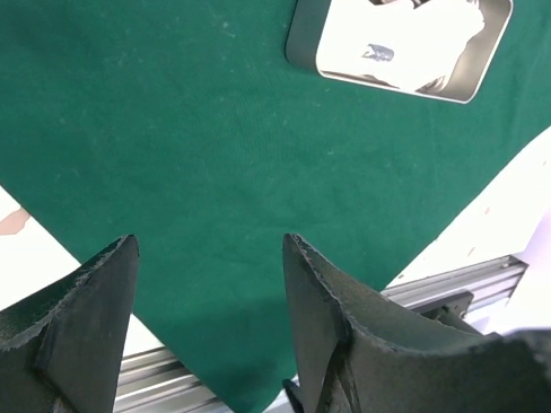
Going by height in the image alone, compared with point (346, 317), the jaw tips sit higher.
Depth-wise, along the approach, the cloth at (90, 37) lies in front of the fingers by 10.5 cm.
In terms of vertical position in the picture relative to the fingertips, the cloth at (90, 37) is further up.
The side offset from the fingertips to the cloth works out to 6.0 cm to the left.
